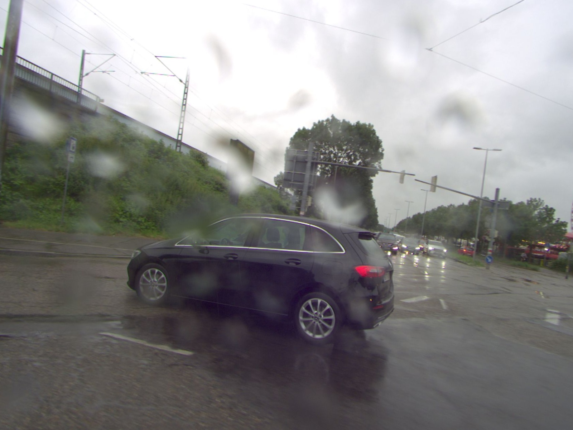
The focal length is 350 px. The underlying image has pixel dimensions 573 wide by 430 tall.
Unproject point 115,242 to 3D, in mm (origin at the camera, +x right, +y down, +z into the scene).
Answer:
(-6292, 960, 13139)

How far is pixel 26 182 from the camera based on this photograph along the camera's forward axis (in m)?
15.9

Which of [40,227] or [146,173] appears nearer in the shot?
[40,227]

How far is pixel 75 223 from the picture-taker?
47.5 feet

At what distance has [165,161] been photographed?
23009mm

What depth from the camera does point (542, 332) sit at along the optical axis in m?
6.43

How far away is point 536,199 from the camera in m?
52.5

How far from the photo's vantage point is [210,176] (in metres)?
27.9

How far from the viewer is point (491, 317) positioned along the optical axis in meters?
7.44

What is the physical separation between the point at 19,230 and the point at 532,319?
15.8 m

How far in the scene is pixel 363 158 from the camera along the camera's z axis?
1536 inches

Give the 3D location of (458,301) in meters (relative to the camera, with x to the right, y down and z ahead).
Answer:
(4.53, 2.18, 9.11)

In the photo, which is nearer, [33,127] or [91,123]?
[33,127]

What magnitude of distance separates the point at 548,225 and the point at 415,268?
143 feet

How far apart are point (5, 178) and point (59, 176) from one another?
2.10 meters

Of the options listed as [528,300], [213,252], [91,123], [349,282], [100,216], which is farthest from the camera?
[91,123]

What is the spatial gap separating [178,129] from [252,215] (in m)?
11.4

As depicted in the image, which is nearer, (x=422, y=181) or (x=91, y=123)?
(x=91, y=123)

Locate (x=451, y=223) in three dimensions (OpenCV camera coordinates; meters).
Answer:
(33.24, 1.56, 70.40)

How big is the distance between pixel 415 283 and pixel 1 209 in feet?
52.4

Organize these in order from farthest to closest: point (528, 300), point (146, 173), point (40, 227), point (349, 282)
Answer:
1. point (146, 173)
2. point (40, 227)
3. point (528, 300)
4. point (349, 282)

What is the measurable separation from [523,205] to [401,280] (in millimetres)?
52596

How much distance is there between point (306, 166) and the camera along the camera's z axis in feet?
73.2
